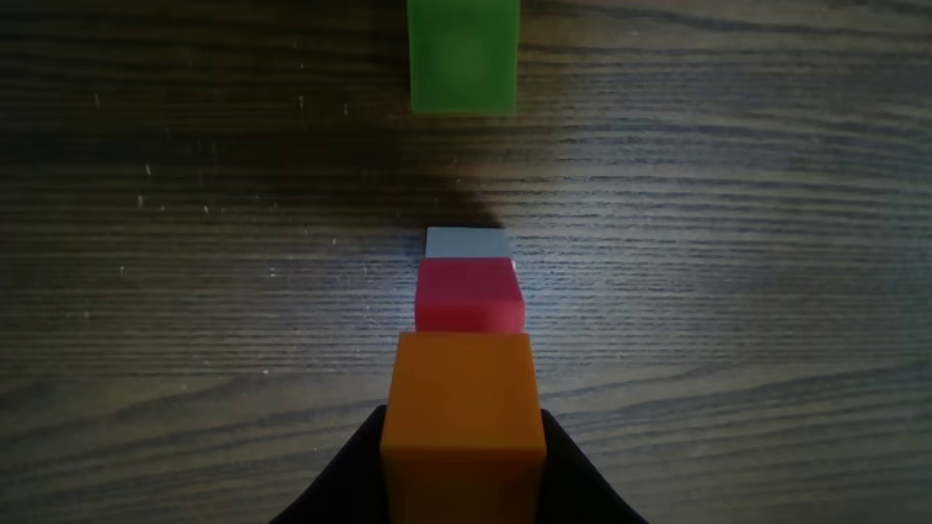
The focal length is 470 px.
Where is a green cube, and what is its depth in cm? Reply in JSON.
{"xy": [460, 29], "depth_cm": 11.2}
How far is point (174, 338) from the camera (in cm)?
16.8
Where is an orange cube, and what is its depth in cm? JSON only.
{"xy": [463, 449], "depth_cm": 7.6}
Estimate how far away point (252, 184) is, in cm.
14.7
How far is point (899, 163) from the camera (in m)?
0.152
